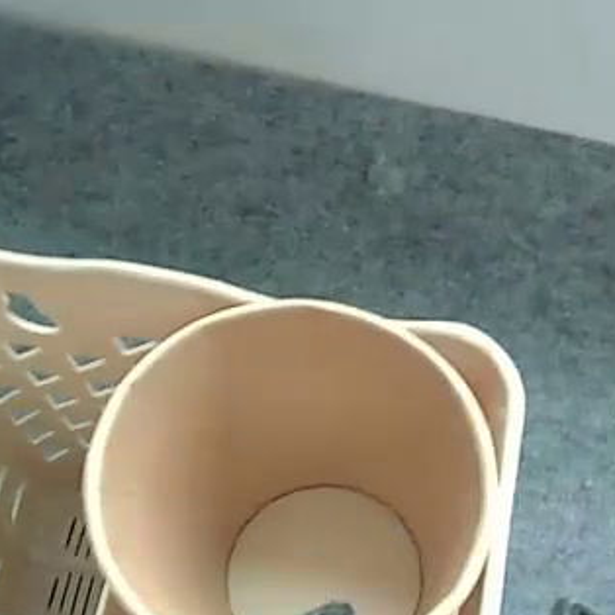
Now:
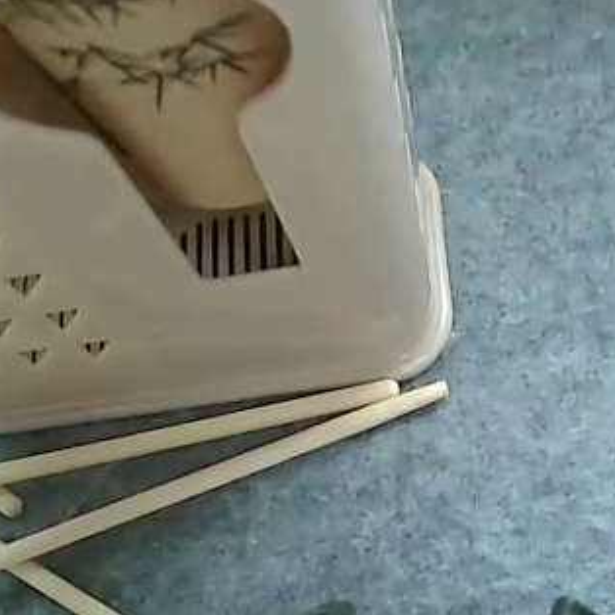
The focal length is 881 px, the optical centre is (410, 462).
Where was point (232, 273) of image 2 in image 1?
out of view
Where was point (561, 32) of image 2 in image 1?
[564, 464]
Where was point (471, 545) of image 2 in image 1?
out of view
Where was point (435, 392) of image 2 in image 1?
out of view
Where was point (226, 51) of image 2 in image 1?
out of view
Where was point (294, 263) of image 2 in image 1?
out of view
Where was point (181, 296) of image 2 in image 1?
out of view
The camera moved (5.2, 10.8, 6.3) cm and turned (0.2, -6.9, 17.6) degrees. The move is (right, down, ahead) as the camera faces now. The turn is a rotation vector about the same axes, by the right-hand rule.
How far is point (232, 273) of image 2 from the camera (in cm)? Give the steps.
In image 1: out of view, so can't triangulate
Depth by eye ≈ 18.8 cm
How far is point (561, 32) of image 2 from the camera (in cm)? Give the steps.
In image 1: (564, 464)
Lens distortion: small
Corrected for the turn = (564, 464) rotated by (-0.2, 6.9, -17.6) degrees = (668, 403)
Parallax in y = 403 − 32 = 371 px
Pixels from centre = 403 − 462 = -59 px
Depth = (focal length × move down − pixels from centre × move ahead) ÷ parallax = (881 × 10.8 − (-59) × 6.3) ÷ 371 = (9514.8 − (-371.7)) ÷ 371 = 9886.5 ÷ 371 = 26.6 cm
